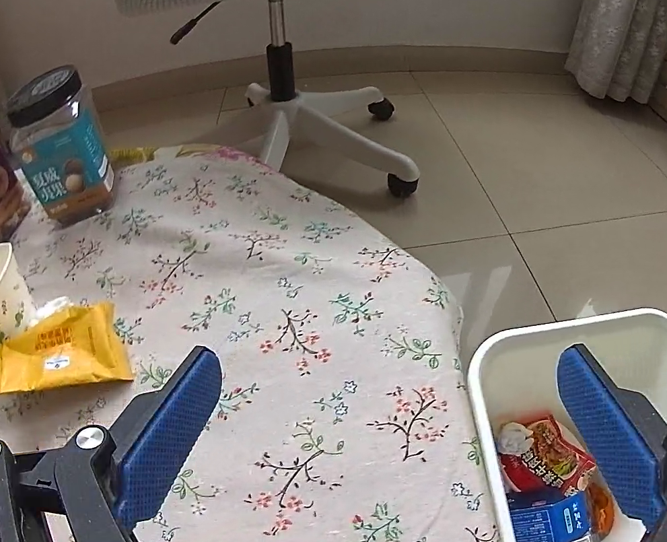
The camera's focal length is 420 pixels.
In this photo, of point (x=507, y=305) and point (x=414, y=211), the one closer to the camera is point (x=507, y=305).
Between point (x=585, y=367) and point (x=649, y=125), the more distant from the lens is point (x=649, y=125).
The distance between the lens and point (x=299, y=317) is 32.8 cm.
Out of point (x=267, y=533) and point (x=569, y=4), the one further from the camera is point (x=569, y=4).
